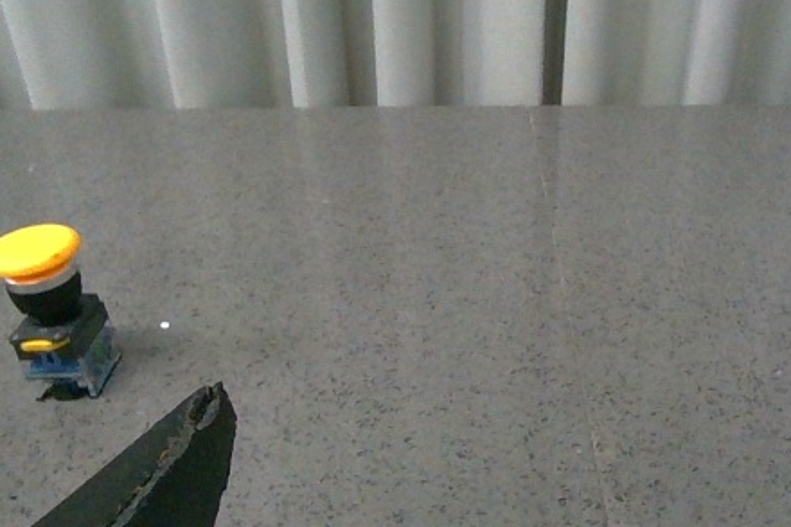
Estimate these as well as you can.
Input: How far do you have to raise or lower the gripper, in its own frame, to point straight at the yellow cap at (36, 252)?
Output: down: 0.089m
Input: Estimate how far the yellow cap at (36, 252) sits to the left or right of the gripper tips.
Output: left: 0.186m
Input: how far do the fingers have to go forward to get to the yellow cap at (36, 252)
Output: 0.190m
